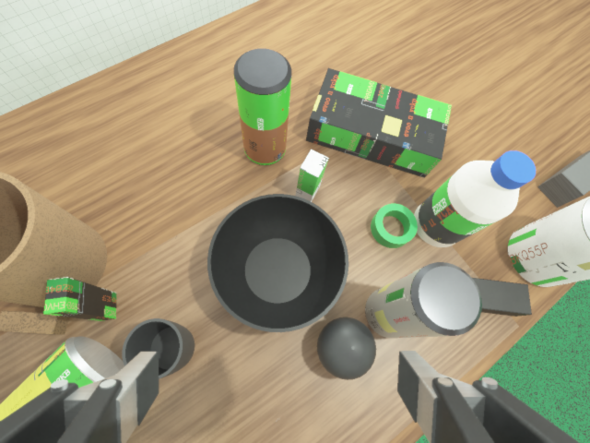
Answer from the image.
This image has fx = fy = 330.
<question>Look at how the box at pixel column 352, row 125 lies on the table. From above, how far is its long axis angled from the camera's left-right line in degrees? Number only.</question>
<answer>18</answer>
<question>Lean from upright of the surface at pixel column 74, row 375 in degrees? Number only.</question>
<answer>89</answer>
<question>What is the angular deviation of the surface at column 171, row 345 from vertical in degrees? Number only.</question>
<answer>90</answer>
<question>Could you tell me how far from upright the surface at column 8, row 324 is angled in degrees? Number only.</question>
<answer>90</answer>
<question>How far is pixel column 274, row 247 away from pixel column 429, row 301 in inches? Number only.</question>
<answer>7</answer>
